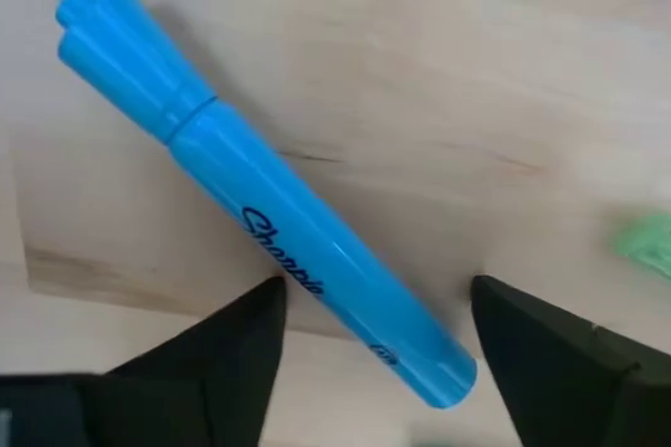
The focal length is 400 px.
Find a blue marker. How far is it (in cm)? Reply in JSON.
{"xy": [117, 49], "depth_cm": 7.1}
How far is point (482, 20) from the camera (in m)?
0.085
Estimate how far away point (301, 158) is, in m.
0.096
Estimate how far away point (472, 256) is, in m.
0.108
